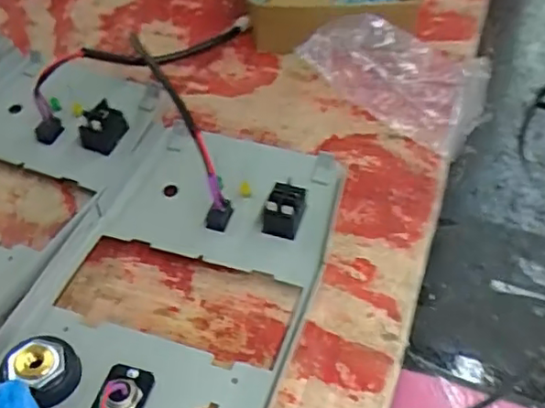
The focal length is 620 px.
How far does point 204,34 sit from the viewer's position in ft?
1.803

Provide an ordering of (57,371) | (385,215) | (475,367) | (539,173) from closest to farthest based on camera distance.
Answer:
(57,371) < (475,367) < (385,215) < (539,173)

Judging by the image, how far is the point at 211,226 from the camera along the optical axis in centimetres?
39.4

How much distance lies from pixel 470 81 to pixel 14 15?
38.6 centimetres

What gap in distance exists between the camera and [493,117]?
50.2 centimetres

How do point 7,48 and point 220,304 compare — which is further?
point 7,48

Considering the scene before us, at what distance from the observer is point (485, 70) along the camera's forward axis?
50.2 centimetres

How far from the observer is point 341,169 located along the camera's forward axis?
0.420 metres

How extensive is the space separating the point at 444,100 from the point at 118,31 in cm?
27.3

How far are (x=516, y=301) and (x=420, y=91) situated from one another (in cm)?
16.6

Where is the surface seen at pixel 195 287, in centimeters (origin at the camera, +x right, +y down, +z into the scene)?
(-4.6, 5.1, 37.2)

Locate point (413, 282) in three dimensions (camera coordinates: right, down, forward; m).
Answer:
(0.086, 0.048, 0.376)

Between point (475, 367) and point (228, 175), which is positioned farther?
point (228, 175)

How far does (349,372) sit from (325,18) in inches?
11.09

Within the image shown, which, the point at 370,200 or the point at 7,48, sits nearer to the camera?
the point at 370,200

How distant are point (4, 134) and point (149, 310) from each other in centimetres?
18.4

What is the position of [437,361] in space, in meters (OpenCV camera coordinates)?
(0.096, 0.092, 0.356)

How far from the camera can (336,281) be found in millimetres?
376

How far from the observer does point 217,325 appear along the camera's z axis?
0.356 meters

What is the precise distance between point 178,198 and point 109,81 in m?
0.119

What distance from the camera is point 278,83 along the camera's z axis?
49.9 cm

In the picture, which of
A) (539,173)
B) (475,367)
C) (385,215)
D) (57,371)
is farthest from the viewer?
(539,173)

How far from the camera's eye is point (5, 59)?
0.485 metres
